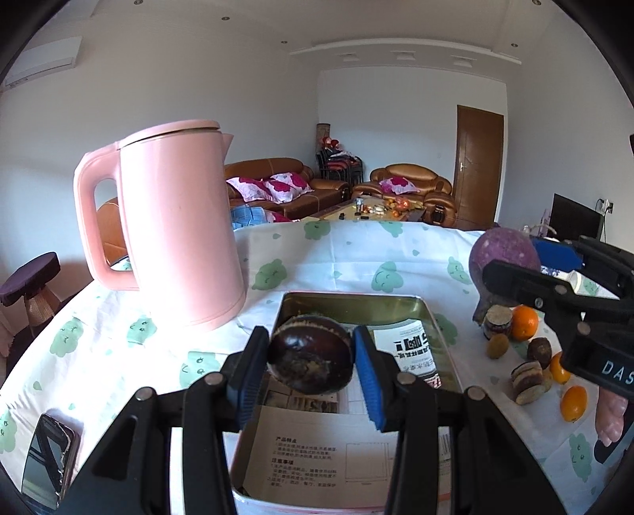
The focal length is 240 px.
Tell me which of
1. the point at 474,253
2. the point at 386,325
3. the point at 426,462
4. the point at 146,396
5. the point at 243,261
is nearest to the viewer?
the point at 426,462

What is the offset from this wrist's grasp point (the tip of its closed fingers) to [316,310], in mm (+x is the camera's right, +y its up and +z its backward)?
(7, -8, -129)

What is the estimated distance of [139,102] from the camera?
4.667 ft

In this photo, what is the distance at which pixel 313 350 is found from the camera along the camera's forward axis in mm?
102

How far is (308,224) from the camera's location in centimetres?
40.5

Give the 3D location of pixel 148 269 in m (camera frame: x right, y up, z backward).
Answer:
(-0.172, 0.002, -0.216)

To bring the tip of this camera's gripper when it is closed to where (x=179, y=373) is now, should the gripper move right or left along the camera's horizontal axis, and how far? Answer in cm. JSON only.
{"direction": "left", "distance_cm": 12.8}

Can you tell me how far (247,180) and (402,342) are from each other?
2.454 m

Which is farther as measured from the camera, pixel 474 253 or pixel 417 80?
pixel 417 80

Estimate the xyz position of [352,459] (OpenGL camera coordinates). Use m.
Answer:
(0.030, -0.134, -0.133)

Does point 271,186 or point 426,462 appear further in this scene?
point 271,186

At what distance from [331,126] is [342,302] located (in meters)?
4.700

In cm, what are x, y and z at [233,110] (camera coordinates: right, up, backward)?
(-96.1, 200.9, -243.9)

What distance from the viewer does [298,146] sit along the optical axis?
146.31 inches

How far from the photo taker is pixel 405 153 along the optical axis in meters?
3.605

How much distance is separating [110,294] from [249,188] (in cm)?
217.7

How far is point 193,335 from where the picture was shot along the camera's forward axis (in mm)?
248

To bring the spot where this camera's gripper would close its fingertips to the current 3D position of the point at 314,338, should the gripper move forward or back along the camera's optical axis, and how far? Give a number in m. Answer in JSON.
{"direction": "back", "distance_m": 0.027}

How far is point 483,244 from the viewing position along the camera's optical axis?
0.379ft

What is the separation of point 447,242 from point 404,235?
8.8 centimetres

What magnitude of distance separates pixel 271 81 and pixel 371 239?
3.713 metres

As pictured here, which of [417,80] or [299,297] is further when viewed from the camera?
[417,80]

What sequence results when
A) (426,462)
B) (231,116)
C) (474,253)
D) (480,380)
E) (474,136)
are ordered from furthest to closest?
(474,136) > (231,116) > (480,380) > (474,253) > (426,462)

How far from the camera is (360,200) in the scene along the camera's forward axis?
1897 mm

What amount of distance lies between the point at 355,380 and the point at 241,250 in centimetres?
26.6

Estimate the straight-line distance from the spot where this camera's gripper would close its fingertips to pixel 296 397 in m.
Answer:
0.089

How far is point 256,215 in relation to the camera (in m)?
1.491
